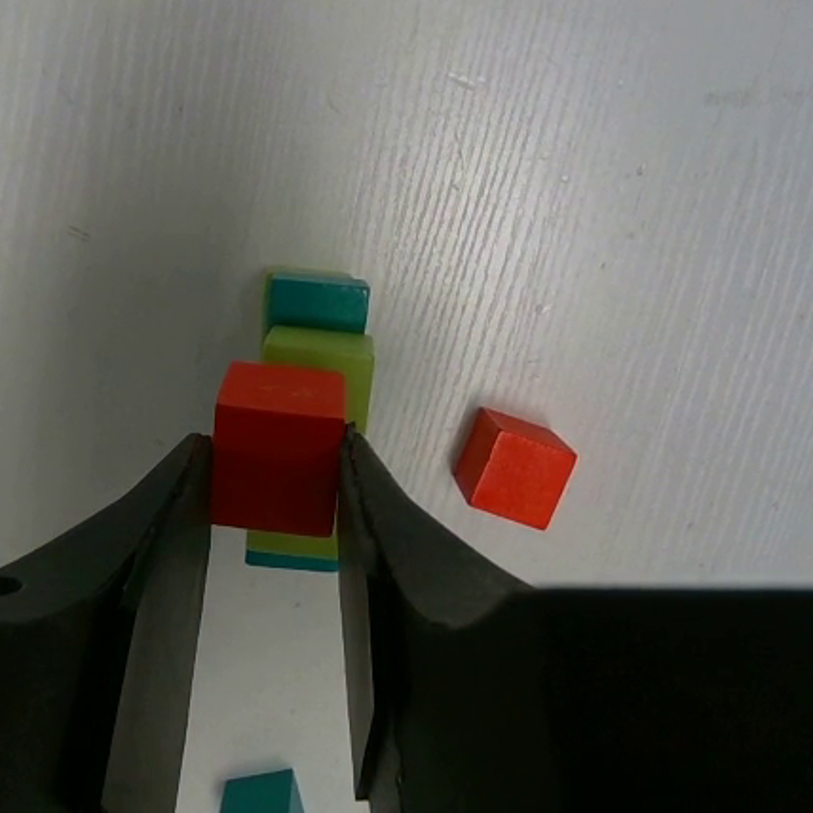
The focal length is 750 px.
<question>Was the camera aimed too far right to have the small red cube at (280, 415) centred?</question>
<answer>Yes.</answer>
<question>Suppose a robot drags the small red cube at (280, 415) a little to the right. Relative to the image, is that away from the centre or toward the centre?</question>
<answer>Toward the centre.</answer>
